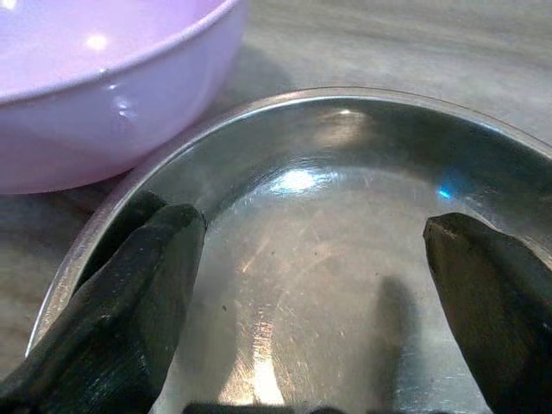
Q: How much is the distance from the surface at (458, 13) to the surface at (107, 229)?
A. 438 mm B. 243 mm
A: B.
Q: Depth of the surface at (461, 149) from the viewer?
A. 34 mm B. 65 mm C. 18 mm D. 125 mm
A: D.
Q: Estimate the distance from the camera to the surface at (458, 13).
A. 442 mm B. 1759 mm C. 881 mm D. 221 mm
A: D.
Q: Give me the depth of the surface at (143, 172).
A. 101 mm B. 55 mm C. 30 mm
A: A.
